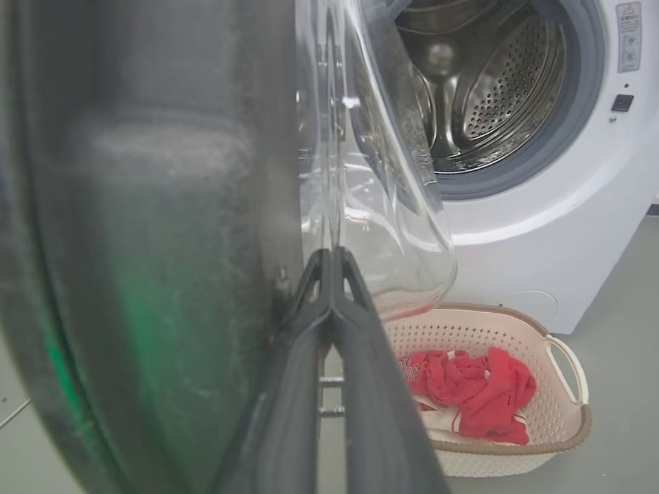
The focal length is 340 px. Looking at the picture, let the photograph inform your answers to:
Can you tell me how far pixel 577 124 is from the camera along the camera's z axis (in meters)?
0.454

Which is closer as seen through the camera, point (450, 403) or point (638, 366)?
point (450, 403)

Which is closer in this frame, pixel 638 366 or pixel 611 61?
pixel 611 61

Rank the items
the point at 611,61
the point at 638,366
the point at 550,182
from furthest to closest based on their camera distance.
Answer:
the point at 638,366 > the point at 550,182 > the point at 611,61

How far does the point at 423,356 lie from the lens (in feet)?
1.982

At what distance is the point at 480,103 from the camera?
31.98 inches

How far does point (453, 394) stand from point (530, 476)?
0.174 m

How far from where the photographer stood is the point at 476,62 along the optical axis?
0.763 metres

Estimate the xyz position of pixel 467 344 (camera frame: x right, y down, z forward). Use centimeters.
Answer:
(25.9, 18.3, 62.4)

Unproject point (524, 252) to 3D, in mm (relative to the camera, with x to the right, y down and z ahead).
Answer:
(339, 9, 572)

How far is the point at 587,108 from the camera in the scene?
43.9 cm

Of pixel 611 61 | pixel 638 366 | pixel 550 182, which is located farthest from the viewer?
pixel 638 366

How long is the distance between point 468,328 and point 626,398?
330 mm

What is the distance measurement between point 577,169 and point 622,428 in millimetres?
460

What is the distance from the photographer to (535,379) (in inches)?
21.59

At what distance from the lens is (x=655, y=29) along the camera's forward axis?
367 mm

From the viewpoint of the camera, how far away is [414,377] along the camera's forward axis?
0.563m

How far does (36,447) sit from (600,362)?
1.055 metres

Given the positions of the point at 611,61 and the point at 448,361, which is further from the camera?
the point at 448,361

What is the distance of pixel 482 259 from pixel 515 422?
0.271 meters

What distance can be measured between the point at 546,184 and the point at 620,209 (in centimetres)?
11.8

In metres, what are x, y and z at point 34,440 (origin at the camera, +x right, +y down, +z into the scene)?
(-0.504, 0.332, 0.568)

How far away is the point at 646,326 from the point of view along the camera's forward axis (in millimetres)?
718
